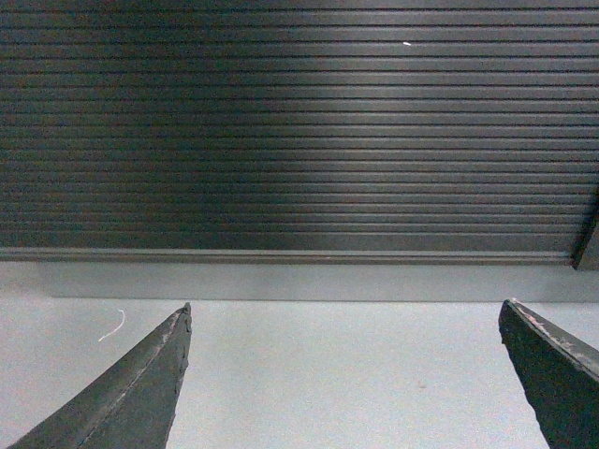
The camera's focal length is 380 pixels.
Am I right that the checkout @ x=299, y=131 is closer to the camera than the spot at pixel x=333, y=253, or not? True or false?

True

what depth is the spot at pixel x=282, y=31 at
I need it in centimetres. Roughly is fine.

Approximately 60 cm

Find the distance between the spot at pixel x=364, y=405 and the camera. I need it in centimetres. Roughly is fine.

Approximately 69 cm

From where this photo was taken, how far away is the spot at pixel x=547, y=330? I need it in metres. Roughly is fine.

Approximately 0.08 m

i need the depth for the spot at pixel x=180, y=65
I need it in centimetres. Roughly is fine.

Approximately 63 cm

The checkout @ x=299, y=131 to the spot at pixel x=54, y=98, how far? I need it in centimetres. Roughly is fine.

Approximately 43 cm

